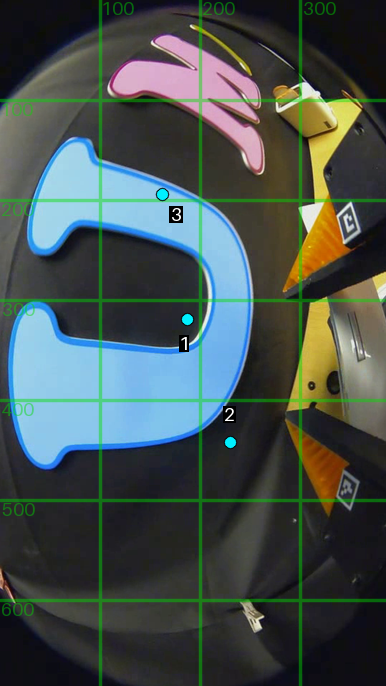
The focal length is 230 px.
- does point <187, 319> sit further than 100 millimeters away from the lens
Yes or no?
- Yes.
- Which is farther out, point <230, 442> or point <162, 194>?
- I think point <230, 442>.
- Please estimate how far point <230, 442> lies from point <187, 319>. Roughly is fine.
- About 207 millimeters, straight-line.
